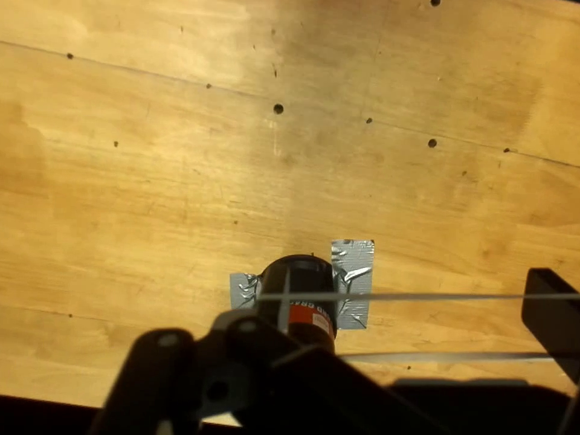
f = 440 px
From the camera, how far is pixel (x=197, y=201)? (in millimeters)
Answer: 477
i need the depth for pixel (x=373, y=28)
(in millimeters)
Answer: 395
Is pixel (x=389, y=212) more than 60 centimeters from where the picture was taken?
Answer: No
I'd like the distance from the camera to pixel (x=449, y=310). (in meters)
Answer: 0.522
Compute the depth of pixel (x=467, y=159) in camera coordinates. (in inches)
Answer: 17.4
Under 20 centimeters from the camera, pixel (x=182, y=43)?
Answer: No
